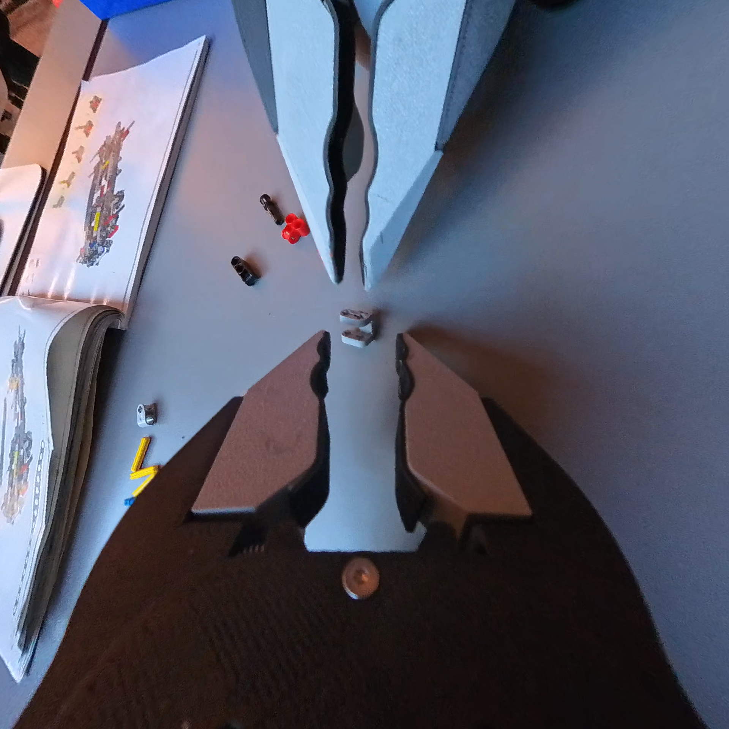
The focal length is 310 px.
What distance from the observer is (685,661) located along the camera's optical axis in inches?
3.86

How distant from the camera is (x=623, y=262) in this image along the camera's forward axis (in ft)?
0.409

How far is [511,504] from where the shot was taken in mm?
65

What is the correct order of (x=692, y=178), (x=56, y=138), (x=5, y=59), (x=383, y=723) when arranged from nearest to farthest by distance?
(x=383, y=723) → (x=692, y=178) → (x=56, y=138) → (x=5, y=59)

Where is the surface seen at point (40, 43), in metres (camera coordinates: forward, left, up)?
(2.452, 2.598, 2.576)

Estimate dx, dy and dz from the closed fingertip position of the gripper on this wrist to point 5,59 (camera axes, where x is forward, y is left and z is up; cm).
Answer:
(109.7, 146.4, 123.1)

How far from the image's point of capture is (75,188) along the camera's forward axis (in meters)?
0.311

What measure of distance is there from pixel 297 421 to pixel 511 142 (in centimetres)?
17.0

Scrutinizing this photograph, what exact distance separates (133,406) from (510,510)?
0.841 feet

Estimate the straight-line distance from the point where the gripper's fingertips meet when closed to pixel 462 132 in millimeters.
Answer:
121

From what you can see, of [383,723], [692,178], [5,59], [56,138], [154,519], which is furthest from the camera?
[5,59]

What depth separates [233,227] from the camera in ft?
0.718

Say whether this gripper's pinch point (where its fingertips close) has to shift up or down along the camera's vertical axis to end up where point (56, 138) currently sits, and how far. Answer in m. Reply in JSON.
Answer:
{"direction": "up", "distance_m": 0.258}

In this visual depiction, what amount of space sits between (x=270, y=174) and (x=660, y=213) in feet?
0.714

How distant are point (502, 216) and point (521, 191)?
0.57 inches

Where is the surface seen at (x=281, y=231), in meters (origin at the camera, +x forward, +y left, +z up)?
(0.190, 0.051, 0.083)

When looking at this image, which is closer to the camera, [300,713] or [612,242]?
[300,713]

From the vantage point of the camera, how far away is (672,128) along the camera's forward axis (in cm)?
12.6

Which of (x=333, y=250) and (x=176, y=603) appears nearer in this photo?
(x=176, y=603)

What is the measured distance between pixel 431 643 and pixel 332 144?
149mm

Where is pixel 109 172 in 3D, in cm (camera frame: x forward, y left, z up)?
(29.4, 24.6, 18.5)

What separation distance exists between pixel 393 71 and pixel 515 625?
0.144 meters

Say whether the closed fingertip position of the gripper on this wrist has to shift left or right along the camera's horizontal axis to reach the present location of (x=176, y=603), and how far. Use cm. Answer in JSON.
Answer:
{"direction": "left", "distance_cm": 2.9}

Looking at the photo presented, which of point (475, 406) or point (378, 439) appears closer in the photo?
point (475, 406)

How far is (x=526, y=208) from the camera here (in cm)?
14.3

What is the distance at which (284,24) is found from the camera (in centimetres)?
10.1

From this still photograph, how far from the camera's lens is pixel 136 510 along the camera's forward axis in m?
0.063
